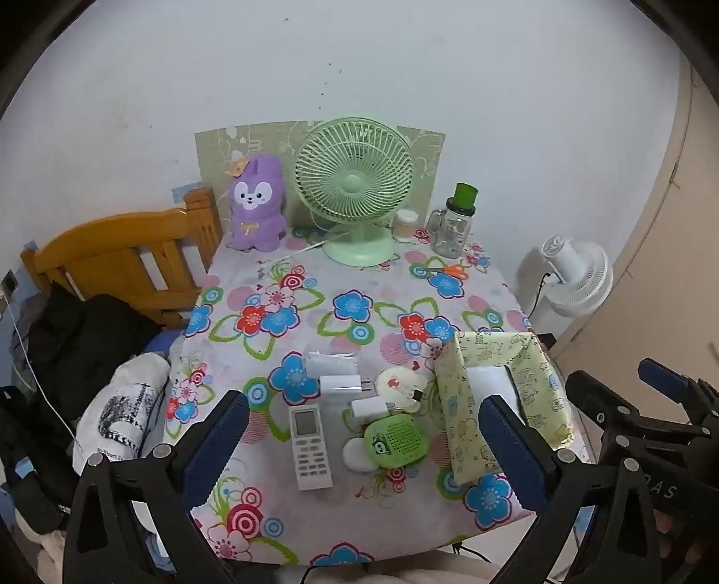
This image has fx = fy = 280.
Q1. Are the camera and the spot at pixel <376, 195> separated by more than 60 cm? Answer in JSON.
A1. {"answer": false}

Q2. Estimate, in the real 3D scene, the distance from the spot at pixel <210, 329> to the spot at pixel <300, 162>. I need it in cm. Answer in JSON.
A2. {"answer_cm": 34}

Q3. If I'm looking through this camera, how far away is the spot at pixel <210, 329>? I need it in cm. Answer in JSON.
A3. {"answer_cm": 46}

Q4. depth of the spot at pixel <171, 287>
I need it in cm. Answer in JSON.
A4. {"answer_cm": 73}

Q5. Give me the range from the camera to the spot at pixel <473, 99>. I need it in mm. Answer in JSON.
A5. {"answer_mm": 477}

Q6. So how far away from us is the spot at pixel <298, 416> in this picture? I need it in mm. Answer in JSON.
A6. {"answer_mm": 358}

